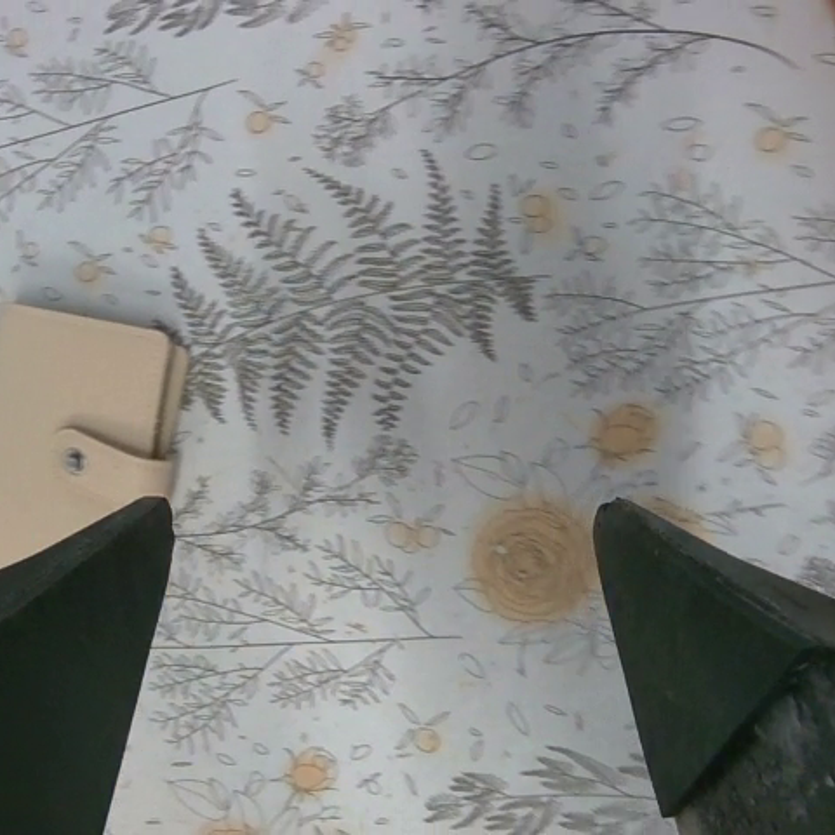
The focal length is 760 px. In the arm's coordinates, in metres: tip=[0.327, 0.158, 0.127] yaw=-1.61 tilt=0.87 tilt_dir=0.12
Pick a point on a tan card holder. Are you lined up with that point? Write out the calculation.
Tan card holder: at (84, 381)
Where the gripper would land if lowered straight down: (452, 468)
Error right in the image ≈ -0.134 m
Error up in the image ≈ 0.033 m
Image right, in the arm's axes = (cos(yaw), sin(yaw)) = (cos(-1.61), sin(-1.61)) = (-0.039, -0.999)
Image up, in the arm's axes = (-sin(yaw), cos(yaw)) = (0.999, -0.039)
Move = error right * image right + error up * image up = -0.134 * (-0.039, -0.999) + 0.033 * (0.999, -0.039) = (0.038, 0.133) m
Target = tip + move = (0.327, 0.158) + (0.038, 0.133) = (0.365, 0.291) m
Length of the move = sqrt(0.038^2 + 0.133^2) = 0.138 m
Lined up (within 0.02 m)? 0.138 >= 0.02, so no
